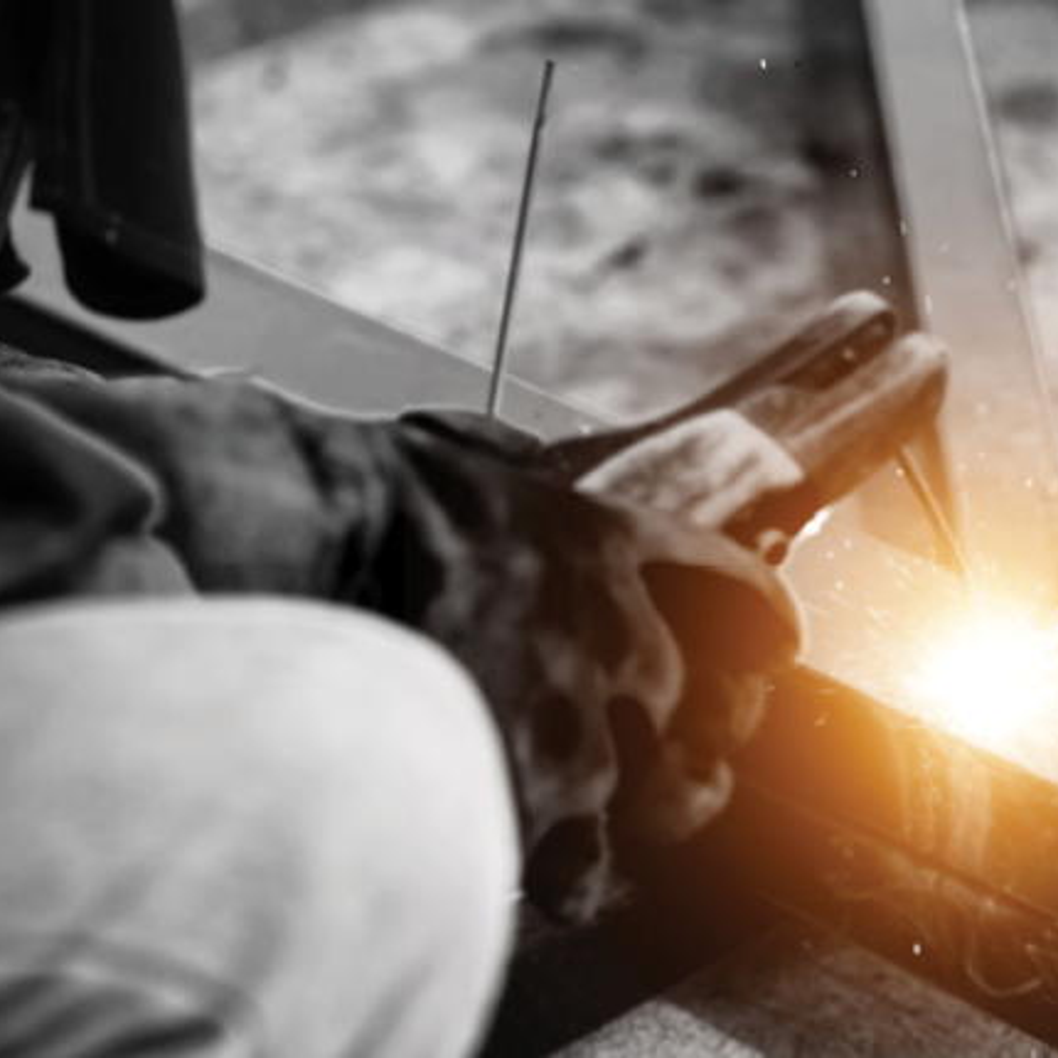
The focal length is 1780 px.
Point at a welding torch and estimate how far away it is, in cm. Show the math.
Location: (768, 399)
Opposite edges: (493, 385), (911, 439)
Size in the image = sqrt((911 - 493)^2 + (439 - 385)^2) = 421 px
True size: about 14.3 cm
Distance from the camera = focal length * true size / size in the image = 1780 * 14.3 / 421 = 60.5 cm
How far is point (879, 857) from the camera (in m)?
0.697
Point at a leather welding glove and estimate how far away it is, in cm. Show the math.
Location: (589, 648)
Opposite edges: (436, 417), (702, 825)
Size in the image = sqrt((702 - 436)^2 + (825 - 417)^2) = 487 px
True size: about 15.0 cm
Distance from the camera = focal length * true size / size in the image = 1780 * 15.0 / 487 = 54.8 cm
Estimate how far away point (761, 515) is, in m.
0.591
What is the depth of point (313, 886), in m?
0.447
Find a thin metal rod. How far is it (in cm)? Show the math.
Location: (520, 239)
Opposite edges: (490, 417), (549, 60)
Size in the image = sqrt((549 - 490)^2 + (417 - 60)^2) = 362 px
True size: about 13.7 cm
Distance from the camera = focal length * true size / size in the image = 1780 * 13.7 / 362 = 67.4 cm
